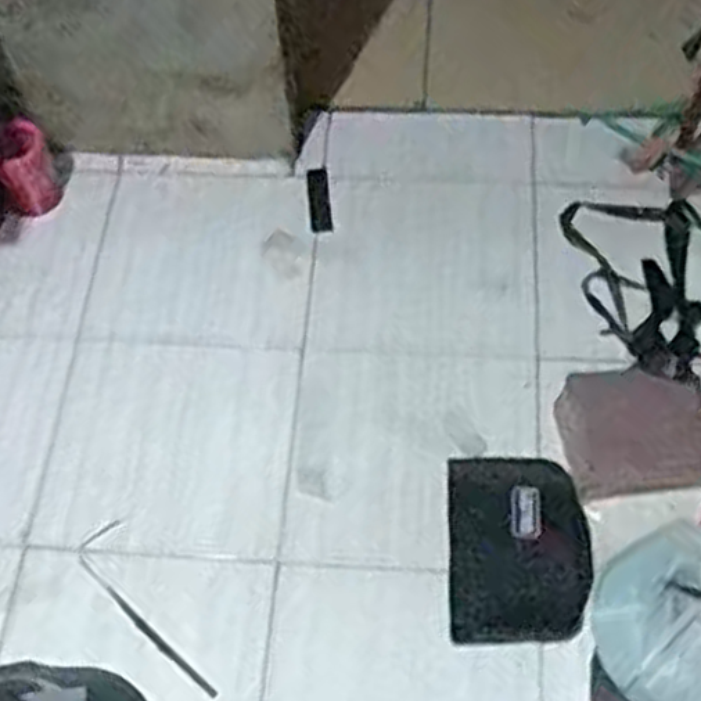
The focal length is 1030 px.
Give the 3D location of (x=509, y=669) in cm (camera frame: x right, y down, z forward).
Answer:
(24.0, 48.1, 151.7)

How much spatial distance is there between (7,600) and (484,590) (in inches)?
29.79

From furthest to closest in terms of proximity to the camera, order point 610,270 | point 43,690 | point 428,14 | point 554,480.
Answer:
point 428,14, point 610,270, point 554,480, point 43,690

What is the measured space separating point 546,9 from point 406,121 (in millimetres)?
447

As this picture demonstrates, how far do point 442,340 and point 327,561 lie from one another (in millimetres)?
492

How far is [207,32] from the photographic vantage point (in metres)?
1.98

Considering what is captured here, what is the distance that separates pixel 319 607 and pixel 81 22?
1161mm

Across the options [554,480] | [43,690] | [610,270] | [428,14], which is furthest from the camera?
[428,14]

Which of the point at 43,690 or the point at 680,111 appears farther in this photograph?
the point at 680,111

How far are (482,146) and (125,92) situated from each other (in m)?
0.72

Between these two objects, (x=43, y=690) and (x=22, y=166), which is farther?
(x=22, y=166)

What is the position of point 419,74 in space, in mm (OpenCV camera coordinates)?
(147, -588, 2287)

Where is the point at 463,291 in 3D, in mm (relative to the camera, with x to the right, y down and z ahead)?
(213, -108, 1969)

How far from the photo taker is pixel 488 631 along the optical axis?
155.8 cm

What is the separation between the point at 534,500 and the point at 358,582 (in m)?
0.31

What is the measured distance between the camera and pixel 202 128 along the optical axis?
2111 millimetres

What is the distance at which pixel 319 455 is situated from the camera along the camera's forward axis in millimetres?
1759

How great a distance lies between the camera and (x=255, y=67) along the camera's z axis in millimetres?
2012

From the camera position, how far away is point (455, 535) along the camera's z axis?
163.6cm

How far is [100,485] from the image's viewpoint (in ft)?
5.73

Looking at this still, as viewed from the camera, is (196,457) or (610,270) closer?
(196,457)

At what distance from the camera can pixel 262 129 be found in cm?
211.6

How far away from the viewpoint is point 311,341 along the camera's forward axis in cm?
191.6
